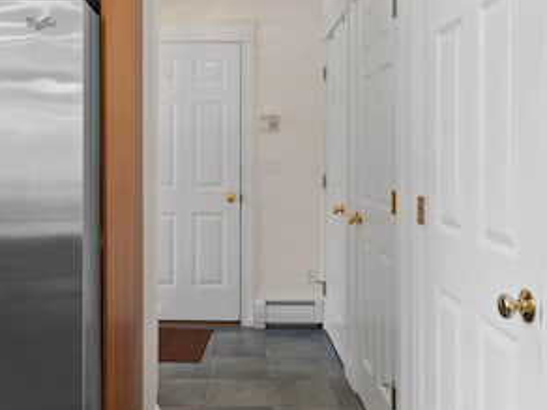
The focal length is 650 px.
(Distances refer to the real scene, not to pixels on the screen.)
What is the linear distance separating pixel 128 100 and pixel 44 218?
695mm

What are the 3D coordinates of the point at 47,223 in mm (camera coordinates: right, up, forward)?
(-630, -51, 1768)

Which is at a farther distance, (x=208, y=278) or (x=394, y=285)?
(x=208, y=278)

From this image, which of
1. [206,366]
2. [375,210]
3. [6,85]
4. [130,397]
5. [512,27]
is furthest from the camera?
[206,366]

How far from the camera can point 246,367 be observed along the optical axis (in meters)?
3.80

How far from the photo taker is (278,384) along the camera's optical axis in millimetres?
3532

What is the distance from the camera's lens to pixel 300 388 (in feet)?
11.4

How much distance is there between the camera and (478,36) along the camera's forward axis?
167cm

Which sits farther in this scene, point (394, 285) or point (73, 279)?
point (394, 285)

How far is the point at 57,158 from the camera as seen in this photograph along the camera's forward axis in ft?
5.76

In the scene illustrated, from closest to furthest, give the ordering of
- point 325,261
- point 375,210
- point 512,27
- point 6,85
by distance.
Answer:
point 512,27 → point 6,85 → point 375,210 → point 325,261

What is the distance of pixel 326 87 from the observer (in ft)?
14.5

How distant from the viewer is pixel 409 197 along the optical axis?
90.2 inches

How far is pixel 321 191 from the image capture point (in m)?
4.63

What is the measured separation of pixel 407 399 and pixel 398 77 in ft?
3.80

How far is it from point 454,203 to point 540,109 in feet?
1.93

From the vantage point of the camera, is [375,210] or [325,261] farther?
[325,261]

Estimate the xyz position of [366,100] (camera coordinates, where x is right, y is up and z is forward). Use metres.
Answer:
(0.44, 0.51, 3.11)

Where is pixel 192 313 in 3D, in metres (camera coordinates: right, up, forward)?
(-0.60, -0.78, 4.70)

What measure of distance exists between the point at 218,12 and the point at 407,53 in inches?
101

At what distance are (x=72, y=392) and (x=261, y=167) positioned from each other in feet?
9.80

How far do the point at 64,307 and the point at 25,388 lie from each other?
9.8 inches

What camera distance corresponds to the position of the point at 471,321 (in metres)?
1.77
